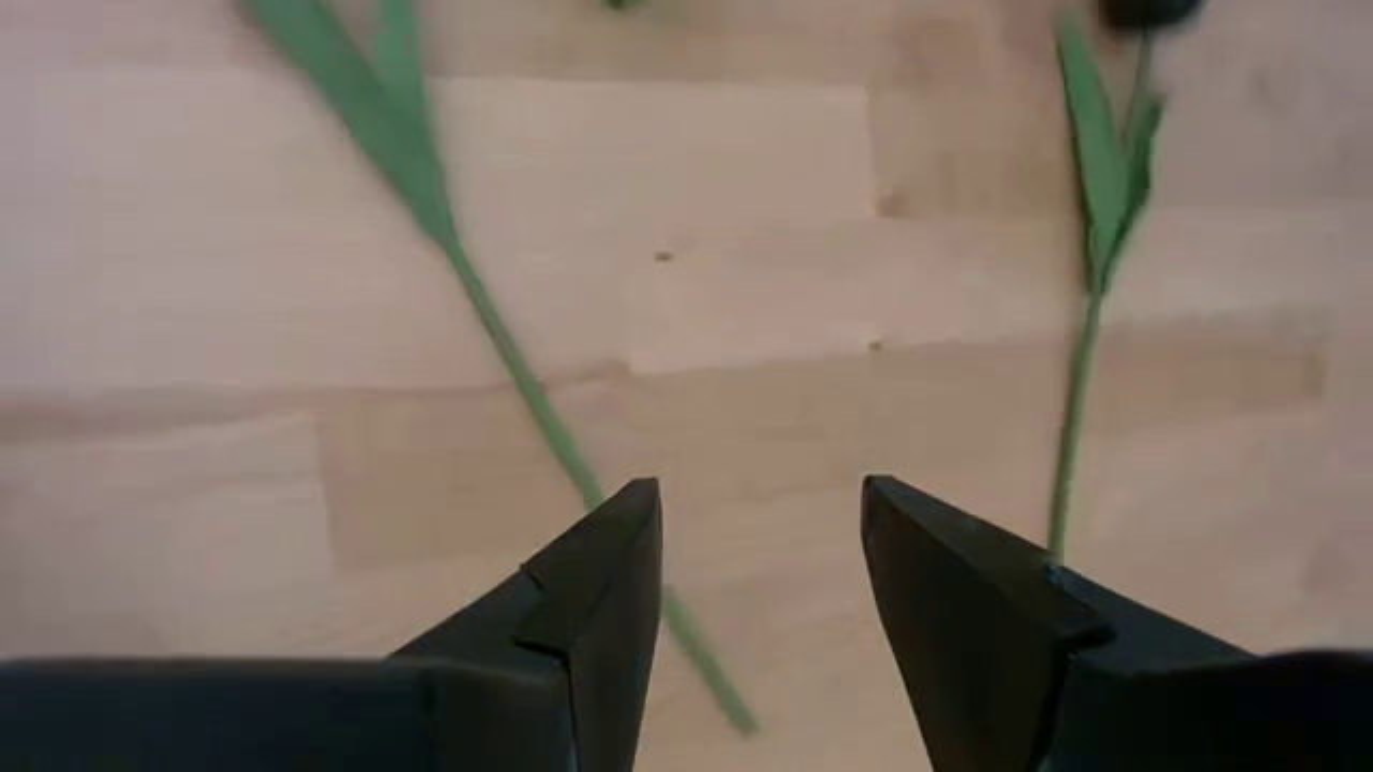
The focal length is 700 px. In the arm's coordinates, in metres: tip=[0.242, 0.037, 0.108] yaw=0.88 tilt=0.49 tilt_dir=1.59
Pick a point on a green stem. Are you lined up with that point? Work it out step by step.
Green stem: pixel (528, 391)
Where the gripper would land: (586, 440)
Gap right in the picture ≈ -0.018 m
Gap up in the picture ≈ 0.016 m
Picture right, in the arm's axes = (cos(yaw), sin(yaw)) = (cos(0.88), sin(0.88)) = (0.637, 0.771)
Picture up, in the arm's axes = (-sin(yaw), cos(yaw)) = (-0.771, 0.637)
Move = gap right × picture right + gap up × picture up = -0.018 × (0.637, 0.771) + 0.016 × (-0.771, 0.637) = (-0.024, -0.004) m
Goal = tip + move = (0.242, 0.037) + (-0.024, -0.004) = (0.218, 0.033) m
Length of the move = √((-0.024)² + (-0.004)²) = 0.024 m
Lined up (within 0.02 m)? 0.024 ≥ 0.02, so no
